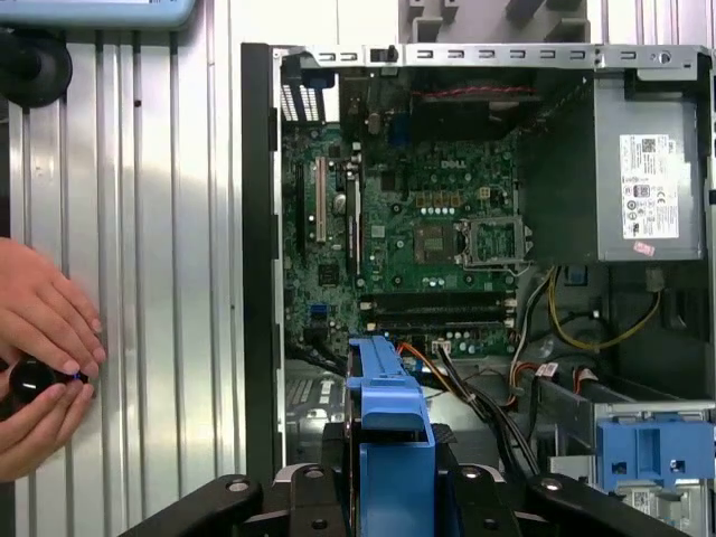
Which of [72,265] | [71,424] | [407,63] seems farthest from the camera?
[72,265]

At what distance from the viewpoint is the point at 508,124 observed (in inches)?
14.91

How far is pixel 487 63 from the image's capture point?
31.1 centimetres

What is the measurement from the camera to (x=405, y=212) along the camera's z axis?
0.467m

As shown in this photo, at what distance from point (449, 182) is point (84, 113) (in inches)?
15.84

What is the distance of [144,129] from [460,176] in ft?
1.132

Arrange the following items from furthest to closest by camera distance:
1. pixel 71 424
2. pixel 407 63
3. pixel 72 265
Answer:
pixel 72 265
pixel 71 424
pixel 407 63

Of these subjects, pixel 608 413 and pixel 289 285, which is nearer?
pixel 608 413

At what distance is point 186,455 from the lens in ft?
1.558

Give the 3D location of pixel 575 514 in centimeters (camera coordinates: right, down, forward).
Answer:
(5.0, 5.5, 10.0)

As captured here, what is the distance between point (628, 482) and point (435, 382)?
0.539 feet

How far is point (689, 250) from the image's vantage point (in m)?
0.328

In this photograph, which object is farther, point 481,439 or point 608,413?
point 481,439

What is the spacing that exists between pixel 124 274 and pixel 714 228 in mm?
535

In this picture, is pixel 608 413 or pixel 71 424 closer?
pixel 608 413

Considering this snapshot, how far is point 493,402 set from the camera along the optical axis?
0.410m

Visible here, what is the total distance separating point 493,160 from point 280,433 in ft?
1.131

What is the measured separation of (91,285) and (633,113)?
53.2cm

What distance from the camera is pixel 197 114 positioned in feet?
1.582

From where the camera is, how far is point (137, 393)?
1.556ft

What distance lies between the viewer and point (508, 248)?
0.466 meters

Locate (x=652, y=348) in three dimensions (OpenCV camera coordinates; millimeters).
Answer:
(270, 68, 399)

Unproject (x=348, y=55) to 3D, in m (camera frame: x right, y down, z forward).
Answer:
(-0.005, -0.152, 0.309)
